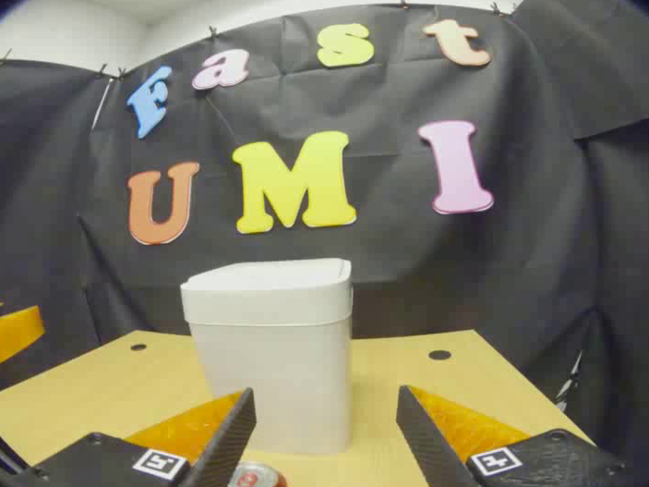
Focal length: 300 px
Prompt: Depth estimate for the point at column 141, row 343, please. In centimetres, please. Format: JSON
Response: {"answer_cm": 77.1}

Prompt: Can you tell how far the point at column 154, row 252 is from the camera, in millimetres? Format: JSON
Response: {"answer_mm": 870}

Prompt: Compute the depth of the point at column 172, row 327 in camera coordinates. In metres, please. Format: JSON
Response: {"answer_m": 0.874}

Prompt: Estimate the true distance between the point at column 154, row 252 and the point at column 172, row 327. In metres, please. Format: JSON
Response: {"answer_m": 0.292}

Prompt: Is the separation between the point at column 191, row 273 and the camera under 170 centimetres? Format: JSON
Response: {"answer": true}

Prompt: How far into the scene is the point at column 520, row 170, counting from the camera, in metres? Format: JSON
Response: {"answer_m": 0.659}

